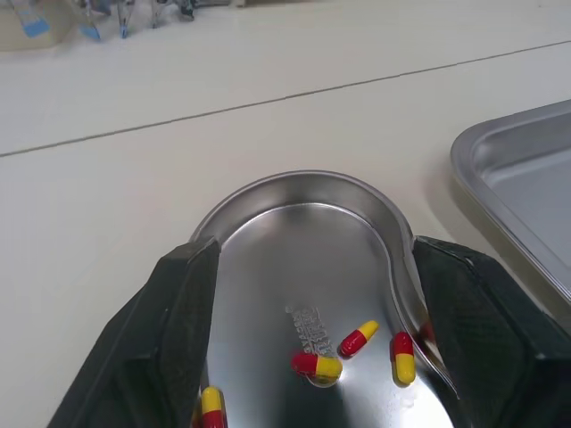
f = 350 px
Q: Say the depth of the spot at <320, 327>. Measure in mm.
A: 158 mm.
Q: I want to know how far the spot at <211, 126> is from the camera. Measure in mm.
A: 283 mm.
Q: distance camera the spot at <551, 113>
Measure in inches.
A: 8.6 in.
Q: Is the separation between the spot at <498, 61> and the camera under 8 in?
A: No.
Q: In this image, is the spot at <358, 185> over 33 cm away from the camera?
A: No.
